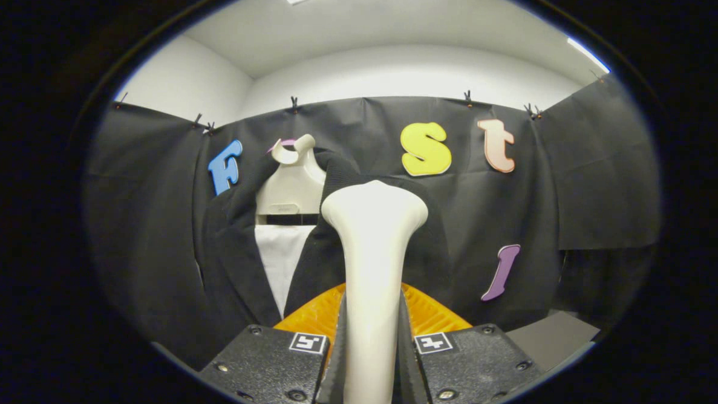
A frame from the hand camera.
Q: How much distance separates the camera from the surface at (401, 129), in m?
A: ~0.707 meters
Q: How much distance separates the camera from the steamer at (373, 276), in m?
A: ~0.110 meters
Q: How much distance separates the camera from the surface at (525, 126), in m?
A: ~0.592 meters
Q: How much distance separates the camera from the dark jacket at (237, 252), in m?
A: ~0.227 meters
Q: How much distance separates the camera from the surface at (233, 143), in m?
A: ~0.784 meters
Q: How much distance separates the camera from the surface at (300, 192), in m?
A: ~0.259 meters
